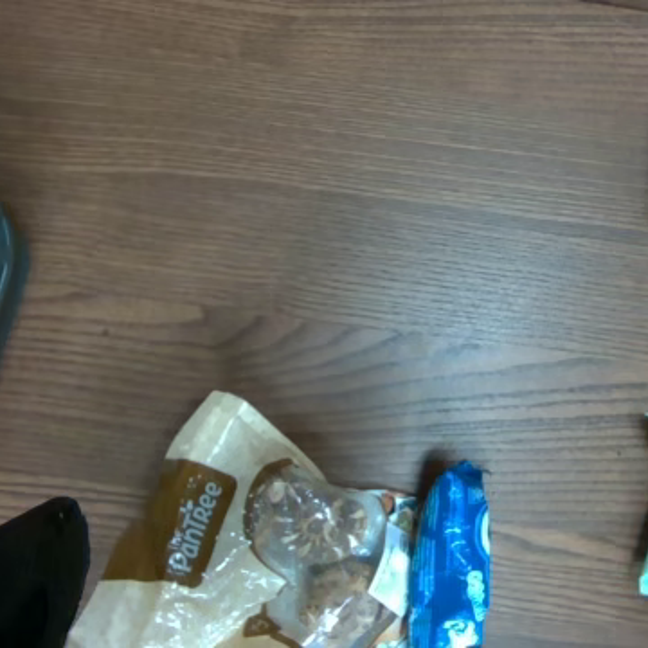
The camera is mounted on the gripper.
the blue Oreo pack up/down offset (gripper frame) (inches) = 8 down
lateral correction for the packet @ [260, 564] = left
end effector to the packet @ [260, 564] axial (inches) = 7
the blue Oreo pack distance to camera (inches) = 14
required lateral move for the blue Oreo pack = right
